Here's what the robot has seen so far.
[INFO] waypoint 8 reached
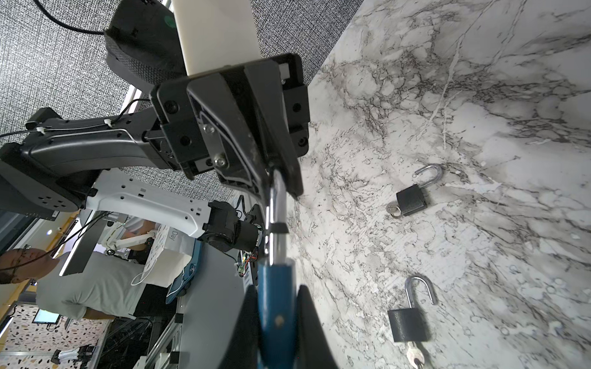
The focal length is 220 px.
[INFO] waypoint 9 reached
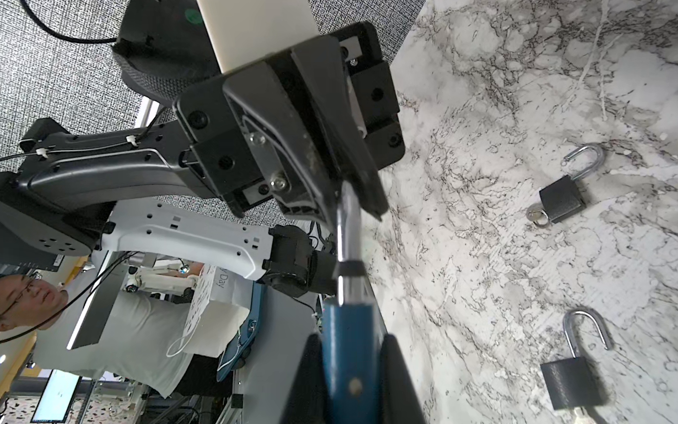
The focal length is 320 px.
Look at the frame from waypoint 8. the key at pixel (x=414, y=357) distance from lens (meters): 0.238
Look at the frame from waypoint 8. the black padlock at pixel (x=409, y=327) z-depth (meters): 0.243
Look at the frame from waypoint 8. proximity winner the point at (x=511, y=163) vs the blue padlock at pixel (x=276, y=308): blue padlock at pixel (x=276, y=308)
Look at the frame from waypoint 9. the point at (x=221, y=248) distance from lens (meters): 0.444
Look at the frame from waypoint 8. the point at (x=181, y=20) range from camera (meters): 0.109
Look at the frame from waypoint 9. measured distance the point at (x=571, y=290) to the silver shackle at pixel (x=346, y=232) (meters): 0.259
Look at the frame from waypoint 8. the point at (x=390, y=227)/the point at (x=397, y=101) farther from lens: point at (x=397, y=101)
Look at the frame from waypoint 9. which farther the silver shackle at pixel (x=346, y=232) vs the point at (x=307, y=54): point at (x=307, y=54)
